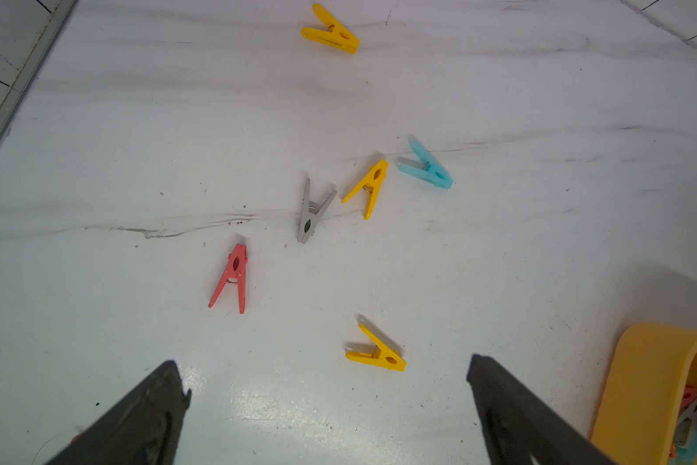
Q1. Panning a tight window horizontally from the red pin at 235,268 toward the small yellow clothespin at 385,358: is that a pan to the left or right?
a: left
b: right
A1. b: right

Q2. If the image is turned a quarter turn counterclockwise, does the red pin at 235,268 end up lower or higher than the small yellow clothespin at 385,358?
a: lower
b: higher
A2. a: lower

